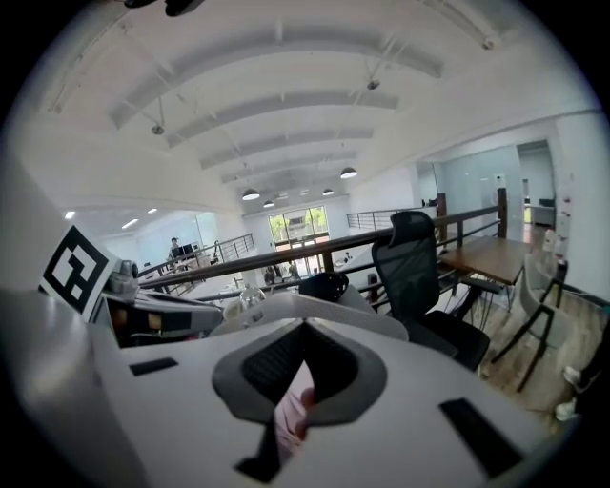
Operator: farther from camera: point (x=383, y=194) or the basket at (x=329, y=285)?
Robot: point (x=383, y=194)
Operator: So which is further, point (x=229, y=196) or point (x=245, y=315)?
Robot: point (x=229, y=196)
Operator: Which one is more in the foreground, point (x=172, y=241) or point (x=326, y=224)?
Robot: point (x=172, y=241)
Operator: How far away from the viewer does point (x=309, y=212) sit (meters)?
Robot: approx. 6.77 m
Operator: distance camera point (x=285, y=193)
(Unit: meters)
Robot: approx. 6.41 m
